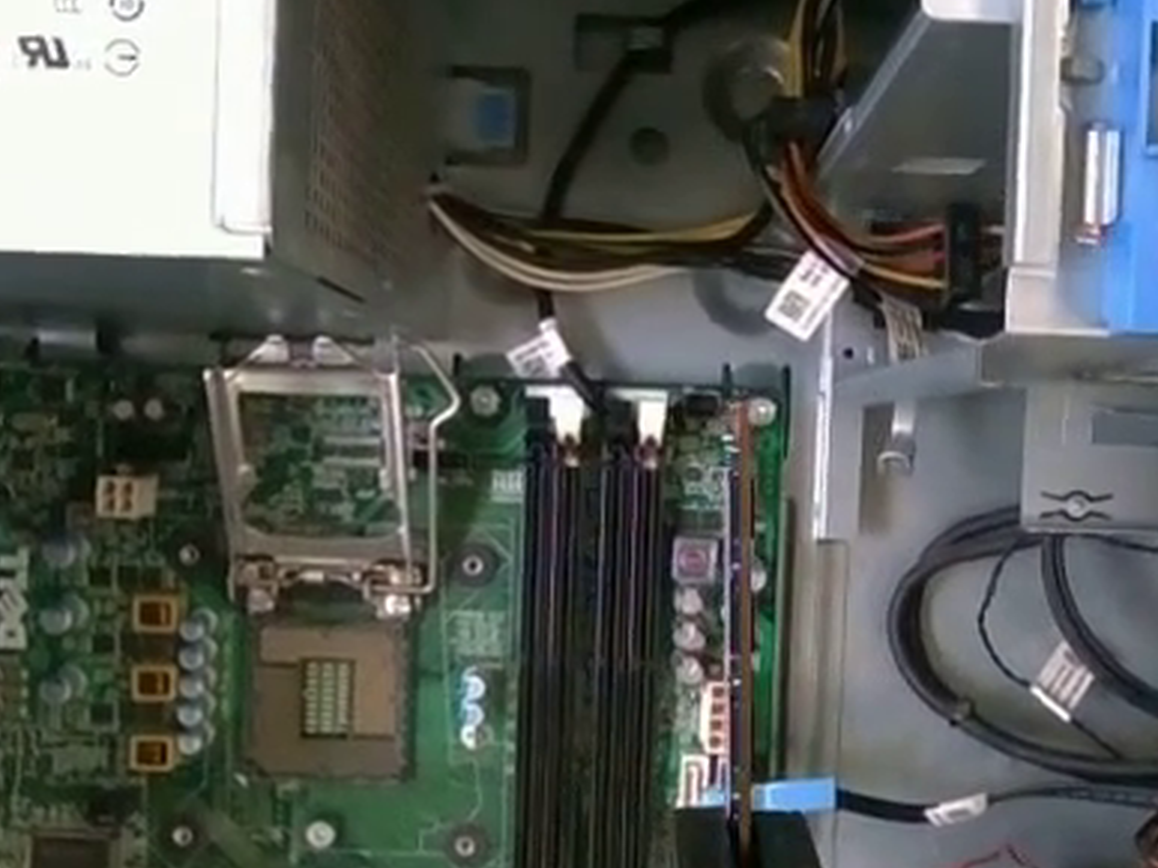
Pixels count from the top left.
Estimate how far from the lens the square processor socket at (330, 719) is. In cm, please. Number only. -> 31.1
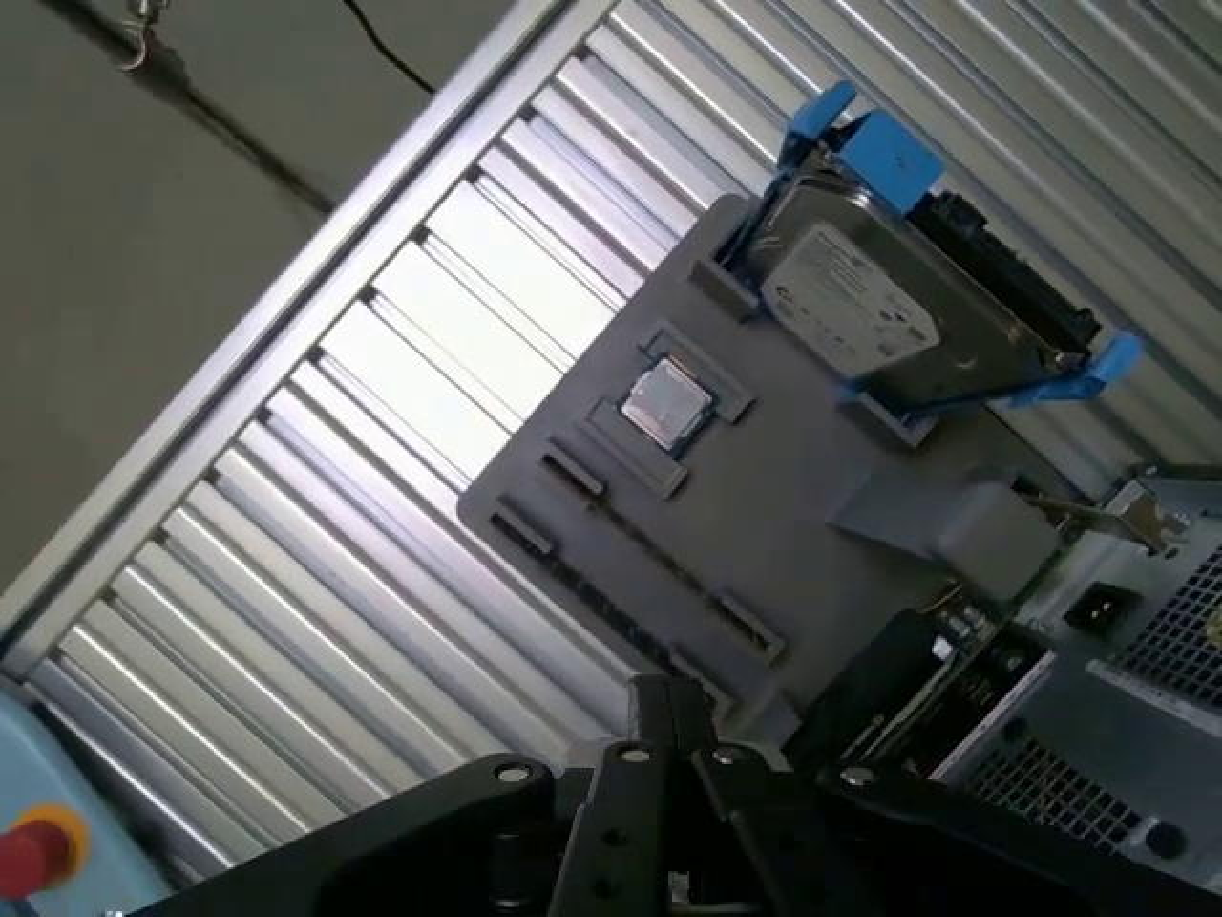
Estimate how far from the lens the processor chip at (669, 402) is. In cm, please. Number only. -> 35.0
